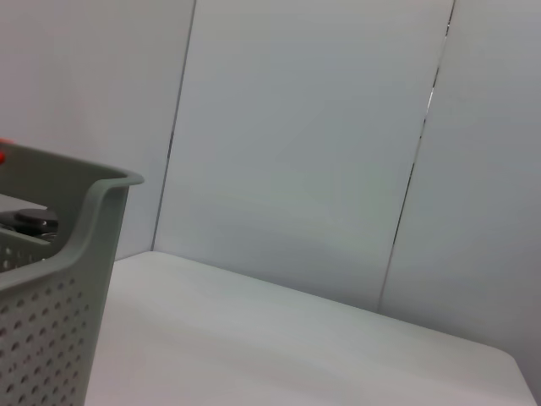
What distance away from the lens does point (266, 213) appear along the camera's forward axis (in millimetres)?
837

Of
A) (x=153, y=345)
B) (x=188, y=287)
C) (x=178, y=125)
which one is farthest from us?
(x=178, y=125)

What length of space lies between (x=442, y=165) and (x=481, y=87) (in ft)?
0.40

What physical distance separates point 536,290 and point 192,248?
0.53 m

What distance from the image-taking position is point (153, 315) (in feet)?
1.97

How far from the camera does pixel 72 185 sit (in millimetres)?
346

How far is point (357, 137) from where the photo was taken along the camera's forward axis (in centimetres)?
79.5

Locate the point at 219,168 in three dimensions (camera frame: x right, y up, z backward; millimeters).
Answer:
(-75, 62, -845)

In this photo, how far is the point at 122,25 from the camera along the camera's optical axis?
2.187ft

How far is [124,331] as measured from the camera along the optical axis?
54.2 cm

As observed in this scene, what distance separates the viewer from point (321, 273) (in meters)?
0.83

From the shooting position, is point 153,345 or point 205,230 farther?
point 205,230

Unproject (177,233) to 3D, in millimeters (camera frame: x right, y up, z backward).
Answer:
(-147, -45, -871)

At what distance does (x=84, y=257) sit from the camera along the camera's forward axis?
26.9cm

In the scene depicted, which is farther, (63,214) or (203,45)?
(203,45)

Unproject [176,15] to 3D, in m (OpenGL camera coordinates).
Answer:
(-0.135, 0.290, -0.787)

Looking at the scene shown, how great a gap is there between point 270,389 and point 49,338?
0.28 metres

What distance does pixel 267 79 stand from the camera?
0.81 metres

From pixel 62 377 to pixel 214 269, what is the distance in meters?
0.56

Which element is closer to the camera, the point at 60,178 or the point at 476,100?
the point at 60,178

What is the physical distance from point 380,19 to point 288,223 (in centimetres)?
33.9

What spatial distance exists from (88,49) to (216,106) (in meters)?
0.26

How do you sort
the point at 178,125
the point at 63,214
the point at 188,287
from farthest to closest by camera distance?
the point at 178,125, the point at 188,287, the point at 63,214
